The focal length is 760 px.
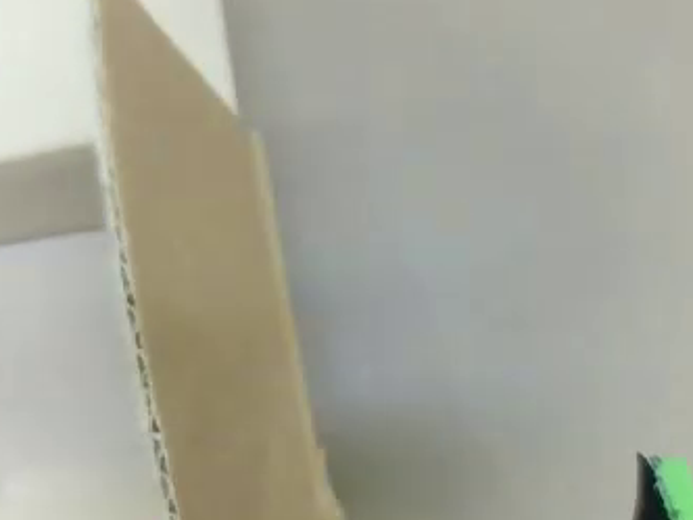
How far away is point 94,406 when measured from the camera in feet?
0.999

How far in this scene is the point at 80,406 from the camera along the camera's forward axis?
0.304 m

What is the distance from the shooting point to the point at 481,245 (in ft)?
1.120

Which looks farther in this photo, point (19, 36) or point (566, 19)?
point (566, 19)

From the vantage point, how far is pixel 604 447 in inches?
13.21

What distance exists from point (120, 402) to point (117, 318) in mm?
35

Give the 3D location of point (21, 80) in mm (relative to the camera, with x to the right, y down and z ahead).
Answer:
(-102, -57, 220)

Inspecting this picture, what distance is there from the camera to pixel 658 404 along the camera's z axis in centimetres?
34.3

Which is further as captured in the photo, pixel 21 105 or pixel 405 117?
pixel 405 117

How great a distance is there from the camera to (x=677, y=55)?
37.5 cm

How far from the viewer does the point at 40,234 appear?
0.302 m

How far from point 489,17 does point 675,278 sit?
159 mm

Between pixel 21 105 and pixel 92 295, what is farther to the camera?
pixel 92 295

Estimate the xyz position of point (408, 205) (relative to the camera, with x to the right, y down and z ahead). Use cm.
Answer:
(2.7, -2.4, 33.9)

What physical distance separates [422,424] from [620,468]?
101 millimetres

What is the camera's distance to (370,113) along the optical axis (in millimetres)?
343

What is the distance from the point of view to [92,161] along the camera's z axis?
23.2 centimetres

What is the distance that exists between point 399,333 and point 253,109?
0.388 feet

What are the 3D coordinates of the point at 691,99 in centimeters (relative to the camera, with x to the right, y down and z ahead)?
(18.2, -8.9, 37.2)

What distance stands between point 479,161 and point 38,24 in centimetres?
20.4

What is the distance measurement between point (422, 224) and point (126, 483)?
171 millimetres
